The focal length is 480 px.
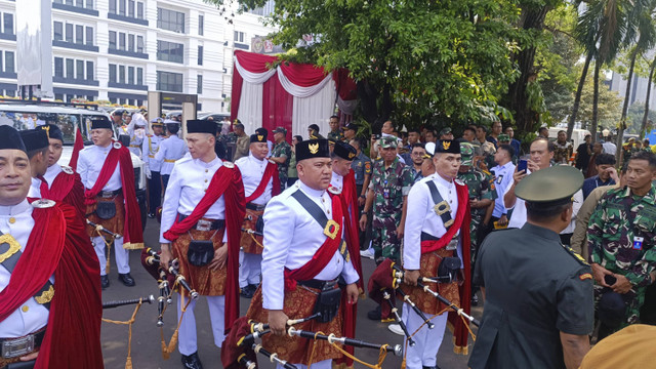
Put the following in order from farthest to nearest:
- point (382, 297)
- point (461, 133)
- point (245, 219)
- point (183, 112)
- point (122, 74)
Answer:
point (122, 74), point (183, 112), point (461, 133), point (245, 219), point (382, 297)

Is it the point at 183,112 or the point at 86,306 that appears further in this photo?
the point at 183,112

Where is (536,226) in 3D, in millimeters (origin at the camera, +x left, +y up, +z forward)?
(-1046, -208, 2402)

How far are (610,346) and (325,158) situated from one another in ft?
7.82

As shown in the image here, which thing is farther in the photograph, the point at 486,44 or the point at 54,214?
the point at 486,44

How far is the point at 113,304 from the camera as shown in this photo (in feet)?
10.5

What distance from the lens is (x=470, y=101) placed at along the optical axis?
33.8 feet

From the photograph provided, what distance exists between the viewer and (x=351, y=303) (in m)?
3.65

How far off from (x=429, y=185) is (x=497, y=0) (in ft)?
20.6

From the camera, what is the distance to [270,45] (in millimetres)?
19312

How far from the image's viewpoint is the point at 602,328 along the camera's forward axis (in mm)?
4578

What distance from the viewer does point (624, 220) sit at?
4145 millimetres

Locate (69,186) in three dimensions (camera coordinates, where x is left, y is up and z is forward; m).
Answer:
(2.61, -0.02, 4.84)

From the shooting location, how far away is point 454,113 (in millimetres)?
11023

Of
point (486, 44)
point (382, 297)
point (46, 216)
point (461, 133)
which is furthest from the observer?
point (461, 133)

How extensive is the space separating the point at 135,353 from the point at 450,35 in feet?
23.2

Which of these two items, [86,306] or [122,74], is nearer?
[86,306]

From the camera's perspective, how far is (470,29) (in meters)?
8.66

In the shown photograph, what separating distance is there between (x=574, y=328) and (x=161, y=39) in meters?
56.0

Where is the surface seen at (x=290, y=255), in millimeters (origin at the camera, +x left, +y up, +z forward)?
(256, -487, 3273)

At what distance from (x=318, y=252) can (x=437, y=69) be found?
22.6 ft

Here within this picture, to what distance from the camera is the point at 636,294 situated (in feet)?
13.8

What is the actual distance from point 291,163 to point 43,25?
6.73m
